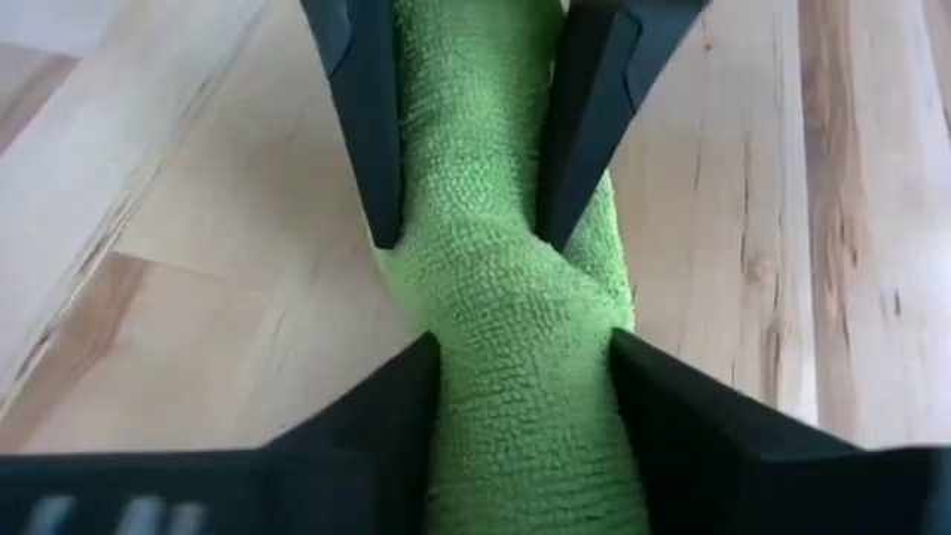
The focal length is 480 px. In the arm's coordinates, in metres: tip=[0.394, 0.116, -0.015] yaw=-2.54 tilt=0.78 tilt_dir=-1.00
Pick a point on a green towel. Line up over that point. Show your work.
Green towel: at (520, 305)
Where the gripper would land: (521, 350)
Offset right in the image ≈ -0.002 m
Offset up in the image ≈ 0.005 m
Image right, in the arm's axes = (cos(yaw), sin(yaw)) = (cos(-2.54), sin(-2.54)) = (-0.824, -0.566)
Image up, in the arm's axes = (-sin(yaw), cos(yaw)) = (0.566, -0.824)
Move = offset right × image right + offset up × image up = -0.002 × (-0.824, -0.566) + 0.005 × (0.566, -0.824) = (0.004, -0.003) m
New position = tip + move = (0.394, 0.116) + (0.004, -0.003) = (0.398, 0.113) m
Length of the move = √(0.004² + (-0.003)²) = 0.005 m
Lined up to begin with (within 0.02 m)? 0.005 < 0.02, so yes
